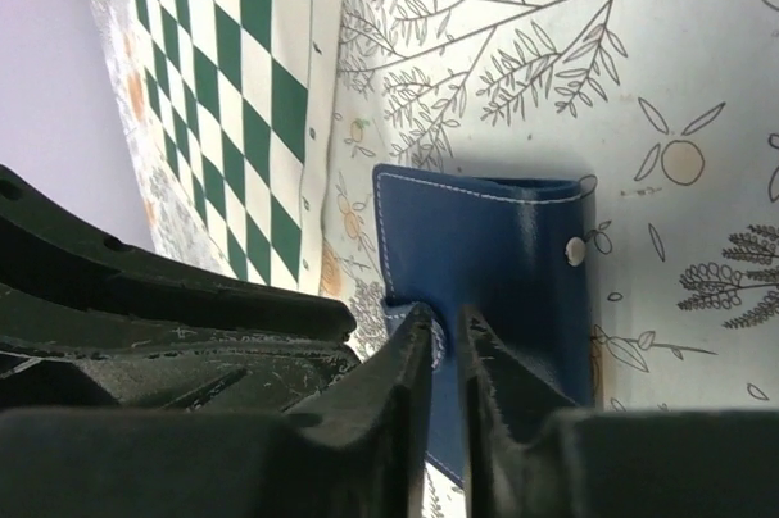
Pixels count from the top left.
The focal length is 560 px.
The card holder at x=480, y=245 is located 2.2 centimetres from the end effector's fingertips.
